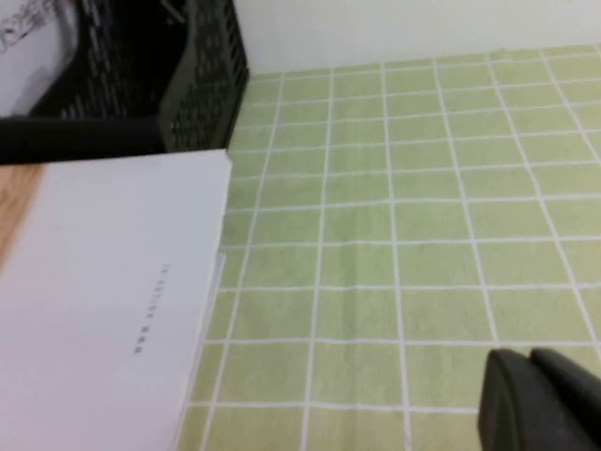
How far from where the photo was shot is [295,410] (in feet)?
0.921

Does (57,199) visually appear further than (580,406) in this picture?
Yes

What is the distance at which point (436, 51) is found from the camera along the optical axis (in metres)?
0.545

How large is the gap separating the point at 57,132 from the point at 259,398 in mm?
186

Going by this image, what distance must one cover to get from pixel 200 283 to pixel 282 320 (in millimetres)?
89

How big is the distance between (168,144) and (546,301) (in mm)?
231

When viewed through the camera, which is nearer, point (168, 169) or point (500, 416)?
point (500, 416)

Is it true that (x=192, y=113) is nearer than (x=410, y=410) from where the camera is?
No

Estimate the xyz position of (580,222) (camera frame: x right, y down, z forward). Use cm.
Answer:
(18.0, -0.6, 35.8)

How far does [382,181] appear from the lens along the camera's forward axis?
1.355ft

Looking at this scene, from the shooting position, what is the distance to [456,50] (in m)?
0.541

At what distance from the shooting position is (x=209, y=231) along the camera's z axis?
0.271 m

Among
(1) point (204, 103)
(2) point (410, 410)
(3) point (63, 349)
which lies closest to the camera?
(3) point (63, 349)

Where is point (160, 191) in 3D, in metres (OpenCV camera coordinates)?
(-0.071, -0.022, 0.303)

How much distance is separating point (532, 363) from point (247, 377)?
211mm

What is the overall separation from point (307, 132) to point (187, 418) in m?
0.274

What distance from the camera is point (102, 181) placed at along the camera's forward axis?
0.312 meters

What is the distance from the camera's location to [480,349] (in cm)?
29.6

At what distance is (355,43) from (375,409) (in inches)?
15.08

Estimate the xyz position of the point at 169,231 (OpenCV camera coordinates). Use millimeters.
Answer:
(-61, 0, 279)

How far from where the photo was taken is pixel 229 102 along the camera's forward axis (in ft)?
1.605

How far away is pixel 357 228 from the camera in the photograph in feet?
1.239

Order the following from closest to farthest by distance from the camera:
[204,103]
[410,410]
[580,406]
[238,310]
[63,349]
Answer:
[580,406] → [63,349] → [410,410] → [238,310] → [204,103]
